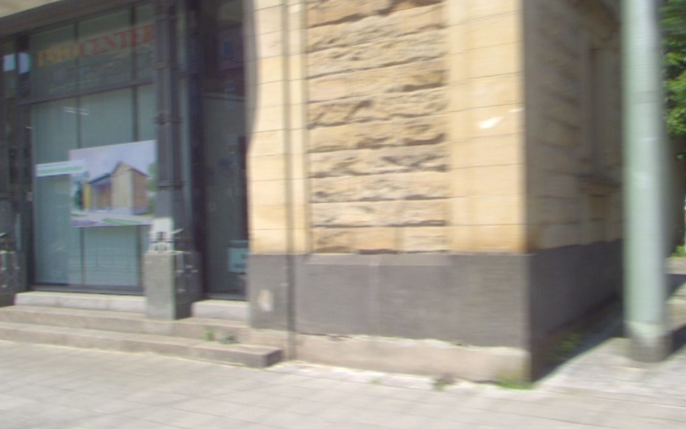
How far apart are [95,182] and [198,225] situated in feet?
6.26

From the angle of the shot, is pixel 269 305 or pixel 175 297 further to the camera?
pixel 175 297

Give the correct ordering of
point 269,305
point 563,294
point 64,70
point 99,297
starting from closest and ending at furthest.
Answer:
point 563,294 → point 269,305 → point 99,297 → point 64,70

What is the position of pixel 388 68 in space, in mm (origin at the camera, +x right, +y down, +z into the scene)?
(429, -1274, 6393)

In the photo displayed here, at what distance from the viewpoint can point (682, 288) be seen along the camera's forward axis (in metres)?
9.72

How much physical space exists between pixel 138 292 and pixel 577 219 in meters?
5.40

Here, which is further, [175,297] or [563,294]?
[175,297]

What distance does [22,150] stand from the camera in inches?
404

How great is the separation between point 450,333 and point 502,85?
80.7 inches

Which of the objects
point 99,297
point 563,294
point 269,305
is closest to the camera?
point 563,294

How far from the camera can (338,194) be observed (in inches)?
263

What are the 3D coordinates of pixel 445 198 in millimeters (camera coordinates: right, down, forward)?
(904, -133, 6071)

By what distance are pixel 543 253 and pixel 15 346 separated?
6.28 metres

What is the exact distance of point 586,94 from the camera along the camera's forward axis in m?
7.32

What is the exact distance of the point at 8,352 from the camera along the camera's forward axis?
26.3 ft

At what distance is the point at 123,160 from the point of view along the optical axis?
358 inches

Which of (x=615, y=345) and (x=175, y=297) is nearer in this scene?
(x=615, y=345)

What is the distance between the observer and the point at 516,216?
5612 millimetres

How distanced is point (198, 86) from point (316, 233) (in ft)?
9.02

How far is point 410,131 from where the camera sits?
625 cm

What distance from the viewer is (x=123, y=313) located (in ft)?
28.2

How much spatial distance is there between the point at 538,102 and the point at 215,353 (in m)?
3.85

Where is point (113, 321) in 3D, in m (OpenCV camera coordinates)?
(-2.68, 1.22, 8.30)
